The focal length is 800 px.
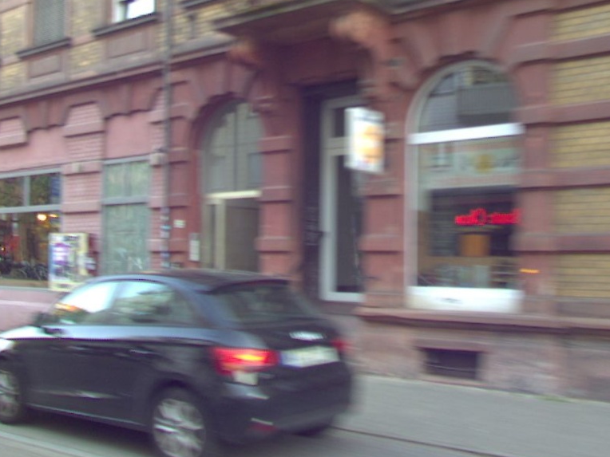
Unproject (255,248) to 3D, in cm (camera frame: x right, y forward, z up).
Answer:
(-85, 1360, -33)

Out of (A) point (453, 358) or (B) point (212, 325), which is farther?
(A) point (453, 358)

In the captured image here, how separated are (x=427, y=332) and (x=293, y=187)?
9.23 ft

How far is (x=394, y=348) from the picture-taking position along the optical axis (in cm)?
970

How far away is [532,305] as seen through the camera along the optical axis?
29.1 ft

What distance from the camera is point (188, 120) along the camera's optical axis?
480 inches

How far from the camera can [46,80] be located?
48.2 feet

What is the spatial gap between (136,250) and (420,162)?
521cm

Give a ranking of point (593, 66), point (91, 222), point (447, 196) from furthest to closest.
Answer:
point (91, 222) > point (447, 196) > point (593, 66)

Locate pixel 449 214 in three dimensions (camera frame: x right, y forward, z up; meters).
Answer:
(1.91, 10.79, 0.18)

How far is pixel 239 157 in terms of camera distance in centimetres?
1330

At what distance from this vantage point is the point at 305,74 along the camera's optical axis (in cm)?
1097

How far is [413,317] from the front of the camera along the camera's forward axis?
963cm

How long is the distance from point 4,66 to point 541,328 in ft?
38.7

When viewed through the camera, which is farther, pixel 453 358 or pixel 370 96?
pixel 370 96

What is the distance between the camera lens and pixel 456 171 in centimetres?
1046

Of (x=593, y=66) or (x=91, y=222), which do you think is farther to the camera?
(x=91, y=222)

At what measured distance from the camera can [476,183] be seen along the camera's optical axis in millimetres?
10277

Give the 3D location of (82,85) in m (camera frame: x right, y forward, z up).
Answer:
(-3.93, 13.84, 2.44)

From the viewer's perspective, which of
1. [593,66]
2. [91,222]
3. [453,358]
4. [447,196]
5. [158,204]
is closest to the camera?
[593,66]

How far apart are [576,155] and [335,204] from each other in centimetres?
381

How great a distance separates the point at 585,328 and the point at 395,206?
2.67 m

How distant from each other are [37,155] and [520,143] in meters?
9.25
